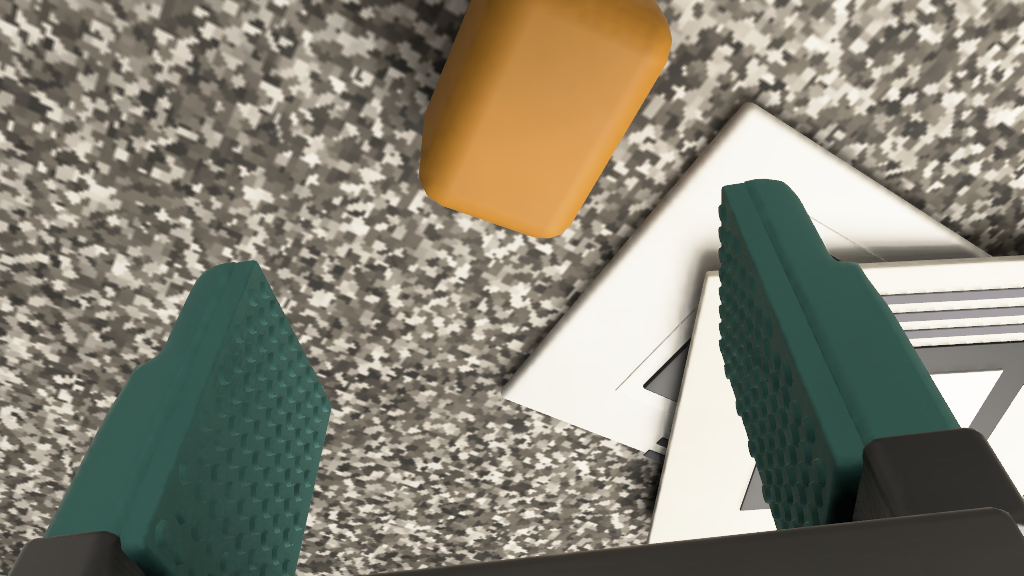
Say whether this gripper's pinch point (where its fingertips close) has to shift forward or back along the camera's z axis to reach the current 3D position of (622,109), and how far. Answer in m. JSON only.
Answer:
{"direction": "forward", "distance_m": 0.029}

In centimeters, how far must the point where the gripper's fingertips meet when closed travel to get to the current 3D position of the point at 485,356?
12.9

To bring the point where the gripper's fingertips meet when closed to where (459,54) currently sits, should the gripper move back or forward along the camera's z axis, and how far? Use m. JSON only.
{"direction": "forward", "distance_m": 0.035}

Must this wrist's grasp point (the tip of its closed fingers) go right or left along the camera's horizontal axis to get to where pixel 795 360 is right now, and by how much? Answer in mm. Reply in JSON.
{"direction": "right", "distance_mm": 34}

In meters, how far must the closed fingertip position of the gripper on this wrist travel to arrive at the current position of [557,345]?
0.121

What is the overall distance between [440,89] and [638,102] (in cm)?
4.8

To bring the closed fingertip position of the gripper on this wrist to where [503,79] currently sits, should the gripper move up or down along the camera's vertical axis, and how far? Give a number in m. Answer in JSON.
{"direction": "up", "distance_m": 0.046}

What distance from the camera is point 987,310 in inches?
9.49

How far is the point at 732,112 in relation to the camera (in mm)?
205

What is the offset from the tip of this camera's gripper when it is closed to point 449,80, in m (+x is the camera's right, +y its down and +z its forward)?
(-0.012, -0.050, 0.037)

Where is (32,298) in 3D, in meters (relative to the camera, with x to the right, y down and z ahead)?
(-0.149, 0.003, 0.233)

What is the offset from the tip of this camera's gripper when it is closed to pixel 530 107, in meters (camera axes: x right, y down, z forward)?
(0.005, -0.042, 0.027)

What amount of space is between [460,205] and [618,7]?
0.181 ft

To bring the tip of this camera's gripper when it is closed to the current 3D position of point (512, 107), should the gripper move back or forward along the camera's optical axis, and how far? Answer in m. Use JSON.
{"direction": "forward", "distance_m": 0.026}

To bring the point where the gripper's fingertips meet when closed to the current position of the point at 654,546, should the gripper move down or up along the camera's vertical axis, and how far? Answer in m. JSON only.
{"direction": "down", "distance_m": 0.019}

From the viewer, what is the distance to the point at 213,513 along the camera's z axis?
0.098m

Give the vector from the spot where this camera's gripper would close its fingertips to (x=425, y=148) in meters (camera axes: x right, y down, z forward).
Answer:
(-0.018, -0.036, 0.041)

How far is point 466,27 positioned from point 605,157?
0.140 feet

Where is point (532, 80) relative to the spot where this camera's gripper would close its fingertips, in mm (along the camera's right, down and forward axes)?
(6, -46, 23)

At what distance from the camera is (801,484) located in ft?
0.290
